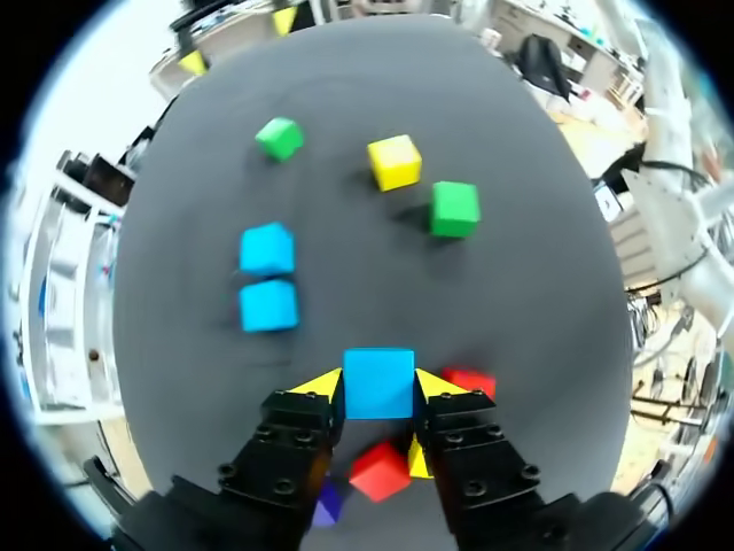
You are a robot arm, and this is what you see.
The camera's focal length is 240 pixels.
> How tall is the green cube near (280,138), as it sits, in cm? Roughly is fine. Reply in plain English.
I'd say 3 cm.
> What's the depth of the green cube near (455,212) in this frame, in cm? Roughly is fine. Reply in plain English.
15 cm.
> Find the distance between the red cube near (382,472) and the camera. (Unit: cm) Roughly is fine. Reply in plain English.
About 12 cm from the camera.
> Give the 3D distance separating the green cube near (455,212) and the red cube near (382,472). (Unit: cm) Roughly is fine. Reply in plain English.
roughly 18 cm
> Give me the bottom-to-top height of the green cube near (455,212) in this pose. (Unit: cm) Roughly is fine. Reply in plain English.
Its top is 3 cm up.
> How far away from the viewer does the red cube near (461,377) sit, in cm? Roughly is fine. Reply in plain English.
13 cm or so.
